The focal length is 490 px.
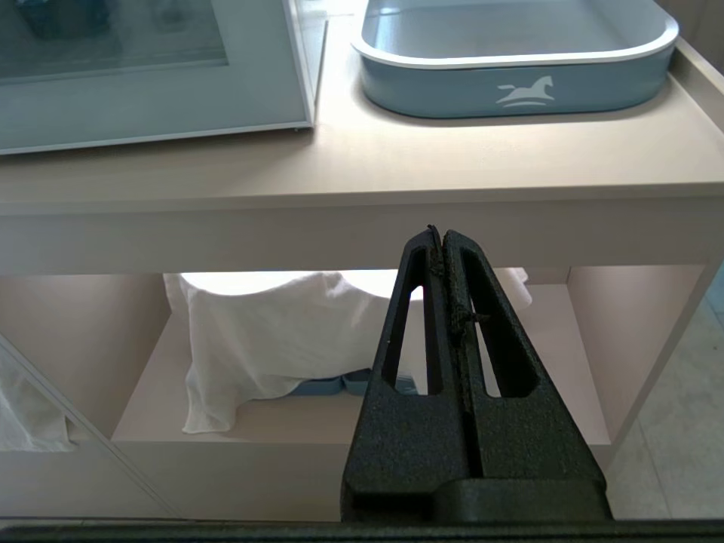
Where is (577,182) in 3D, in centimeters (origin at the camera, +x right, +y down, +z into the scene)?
(18.3, -7.6, 40.4)

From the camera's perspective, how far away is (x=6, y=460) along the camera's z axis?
91.7 cm

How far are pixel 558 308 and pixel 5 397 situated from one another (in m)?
0.977

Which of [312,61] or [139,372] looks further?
[139,372]

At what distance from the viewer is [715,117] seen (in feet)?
1.463

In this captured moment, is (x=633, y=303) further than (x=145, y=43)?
Yes

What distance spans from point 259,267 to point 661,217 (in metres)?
0.385

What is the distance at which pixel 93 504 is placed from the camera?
1.063 metres

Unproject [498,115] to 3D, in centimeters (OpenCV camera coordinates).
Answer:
(14.0, -16.0, 49.4)

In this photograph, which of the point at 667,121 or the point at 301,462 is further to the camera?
the point at 301,462

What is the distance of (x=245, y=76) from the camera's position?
0.456 metres

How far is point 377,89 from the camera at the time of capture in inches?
20.45

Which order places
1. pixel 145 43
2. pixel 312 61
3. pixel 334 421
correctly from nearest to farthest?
1. pixel 145 43
2. pixel 312 61
3. pixel 334 421

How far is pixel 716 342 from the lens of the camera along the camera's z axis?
50.81 inches

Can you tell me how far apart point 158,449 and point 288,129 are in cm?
62.6

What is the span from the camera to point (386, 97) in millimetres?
517

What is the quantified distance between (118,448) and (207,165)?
62.0 cm

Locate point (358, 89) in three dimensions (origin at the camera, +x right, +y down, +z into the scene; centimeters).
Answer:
(-0.3, -20.9, 56.3)

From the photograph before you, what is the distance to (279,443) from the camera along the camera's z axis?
81.5 cm

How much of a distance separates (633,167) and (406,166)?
0.200 metres

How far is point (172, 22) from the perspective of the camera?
42.5 cm

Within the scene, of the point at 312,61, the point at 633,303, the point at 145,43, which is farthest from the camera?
the point at 633,303

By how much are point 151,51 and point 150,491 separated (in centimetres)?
87.0
